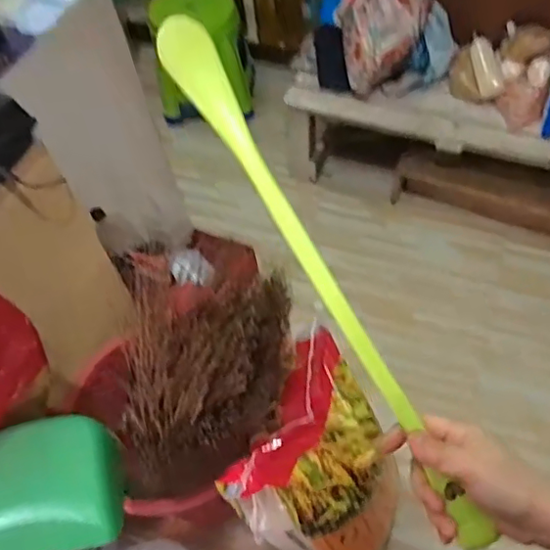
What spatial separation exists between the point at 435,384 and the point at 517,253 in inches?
18.92

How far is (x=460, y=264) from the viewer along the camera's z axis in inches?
67.63

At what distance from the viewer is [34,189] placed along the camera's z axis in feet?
2.95

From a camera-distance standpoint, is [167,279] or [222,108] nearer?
[222,108]

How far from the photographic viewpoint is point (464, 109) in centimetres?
155.1

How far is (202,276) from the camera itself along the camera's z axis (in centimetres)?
156.4

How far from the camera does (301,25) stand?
6.930 ft

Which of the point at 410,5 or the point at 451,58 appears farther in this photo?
the point at 451,58

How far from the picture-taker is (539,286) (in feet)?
5.45

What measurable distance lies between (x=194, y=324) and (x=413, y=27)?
1195mm

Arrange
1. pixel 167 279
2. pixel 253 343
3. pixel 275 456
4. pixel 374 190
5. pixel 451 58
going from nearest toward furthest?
1. pixel 253 343
2. pixel 275 456
3. pixel 167 279
4. pixel 451 58
5. pixel 374 190

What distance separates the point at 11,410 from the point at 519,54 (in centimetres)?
146.0

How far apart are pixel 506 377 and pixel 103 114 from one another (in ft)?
4.13

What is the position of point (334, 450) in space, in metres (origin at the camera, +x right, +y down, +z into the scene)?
(0.093, 0.274, 0.844)

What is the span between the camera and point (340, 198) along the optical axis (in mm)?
1863

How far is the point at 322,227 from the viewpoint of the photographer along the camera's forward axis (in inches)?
74.40

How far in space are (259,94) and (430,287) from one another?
3.141ft

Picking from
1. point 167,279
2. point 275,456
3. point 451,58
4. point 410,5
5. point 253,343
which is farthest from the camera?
point 451,58

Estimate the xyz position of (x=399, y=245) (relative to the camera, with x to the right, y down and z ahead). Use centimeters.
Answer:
(41.0, -9.5, 180.3)

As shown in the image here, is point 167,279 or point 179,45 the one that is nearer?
point 179,45

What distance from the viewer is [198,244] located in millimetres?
1644

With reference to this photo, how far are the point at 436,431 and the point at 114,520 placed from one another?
47.3 centimetres

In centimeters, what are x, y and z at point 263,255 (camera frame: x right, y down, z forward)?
(-2.8, -5.3, 168.3)
